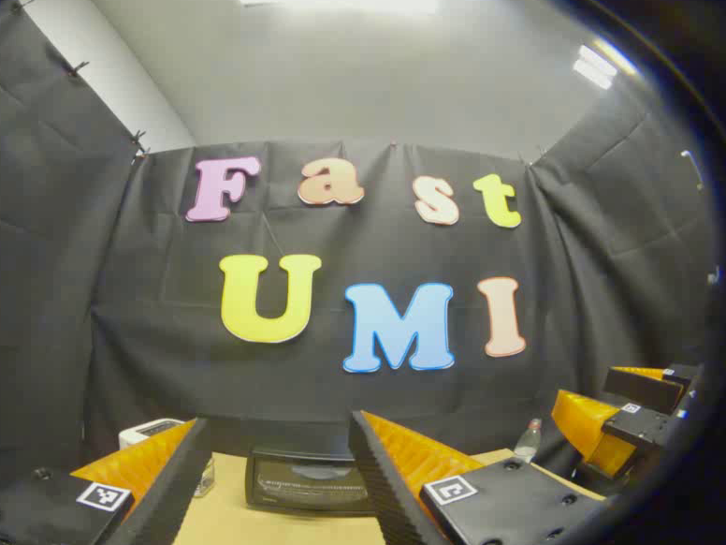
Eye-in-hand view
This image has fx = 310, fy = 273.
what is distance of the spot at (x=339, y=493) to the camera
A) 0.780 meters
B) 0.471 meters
B)
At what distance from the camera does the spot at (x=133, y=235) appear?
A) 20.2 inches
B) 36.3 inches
B)
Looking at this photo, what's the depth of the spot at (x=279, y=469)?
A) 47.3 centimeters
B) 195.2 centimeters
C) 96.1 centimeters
A)
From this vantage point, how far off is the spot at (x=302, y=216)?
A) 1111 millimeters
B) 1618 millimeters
A)
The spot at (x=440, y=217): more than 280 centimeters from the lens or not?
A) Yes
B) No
B)
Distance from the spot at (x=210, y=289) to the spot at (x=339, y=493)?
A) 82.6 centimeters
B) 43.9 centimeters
A)
